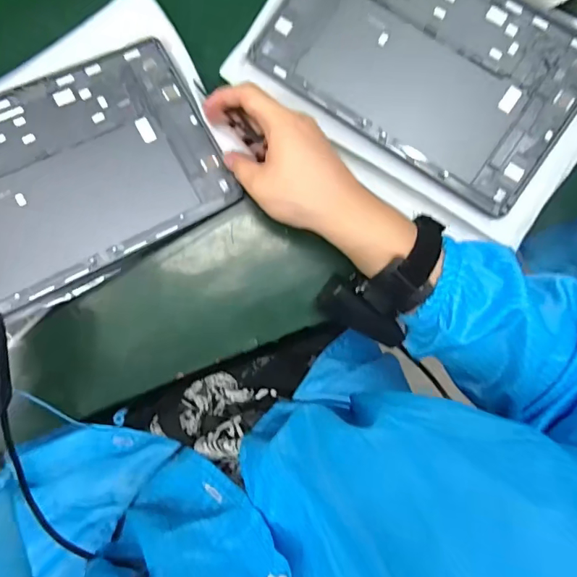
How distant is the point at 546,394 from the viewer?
334 millimetres

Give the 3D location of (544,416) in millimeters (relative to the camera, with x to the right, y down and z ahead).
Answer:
(166, 83, 334)

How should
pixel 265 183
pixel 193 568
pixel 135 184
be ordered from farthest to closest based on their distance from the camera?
pixel 135 184 → pixel 265 183 → pixel 193 568

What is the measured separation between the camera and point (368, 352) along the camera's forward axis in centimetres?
55.0

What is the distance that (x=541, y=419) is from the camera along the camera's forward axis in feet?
1.097

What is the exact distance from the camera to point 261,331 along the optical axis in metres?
0.401

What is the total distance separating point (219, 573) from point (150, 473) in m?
0.221

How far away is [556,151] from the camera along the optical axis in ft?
1.321

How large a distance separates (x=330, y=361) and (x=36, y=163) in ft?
1.140

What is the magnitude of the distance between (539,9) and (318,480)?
0.417 meters

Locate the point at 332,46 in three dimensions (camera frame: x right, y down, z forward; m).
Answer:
(0.037, -0.212, 0.393)

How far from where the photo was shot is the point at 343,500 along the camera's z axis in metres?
0.223

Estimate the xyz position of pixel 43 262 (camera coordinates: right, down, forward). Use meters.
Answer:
(-0.194, -0.021, 0.341)

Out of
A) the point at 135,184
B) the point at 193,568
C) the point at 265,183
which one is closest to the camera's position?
the point at 193,568

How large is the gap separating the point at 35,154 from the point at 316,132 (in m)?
0.228

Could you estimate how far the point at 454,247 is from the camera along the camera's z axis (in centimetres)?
34.8

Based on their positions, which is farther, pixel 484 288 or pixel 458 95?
pixel 458 95

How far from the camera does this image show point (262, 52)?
38.6 centimetres

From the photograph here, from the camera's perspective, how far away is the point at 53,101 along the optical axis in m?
0.355

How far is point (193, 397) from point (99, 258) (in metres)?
0.194

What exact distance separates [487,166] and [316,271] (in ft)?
0.550
